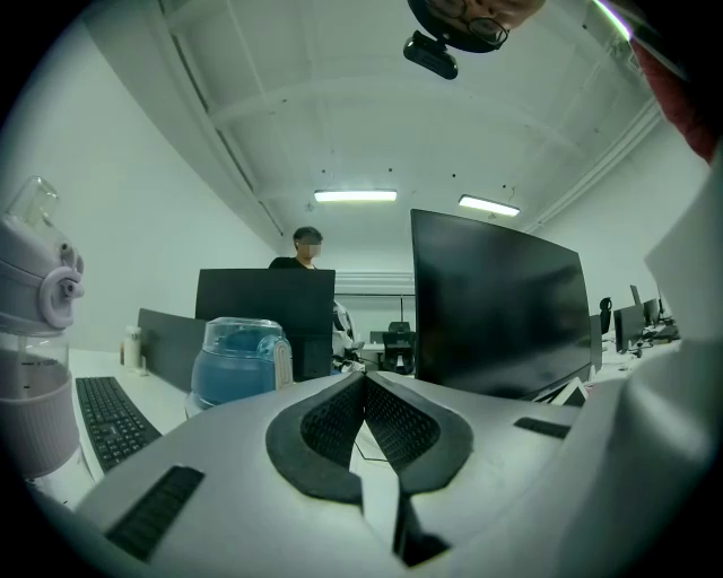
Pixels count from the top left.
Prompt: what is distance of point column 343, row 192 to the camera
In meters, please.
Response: 2.15m

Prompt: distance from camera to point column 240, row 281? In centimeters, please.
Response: 56cm

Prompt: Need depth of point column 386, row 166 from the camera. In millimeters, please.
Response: 2272mm

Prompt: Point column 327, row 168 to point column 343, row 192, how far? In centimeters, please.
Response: 66cm

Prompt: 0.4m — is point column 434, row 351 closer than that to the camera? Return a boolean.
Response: True

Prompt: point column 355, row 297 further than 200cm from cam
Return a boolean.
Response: True

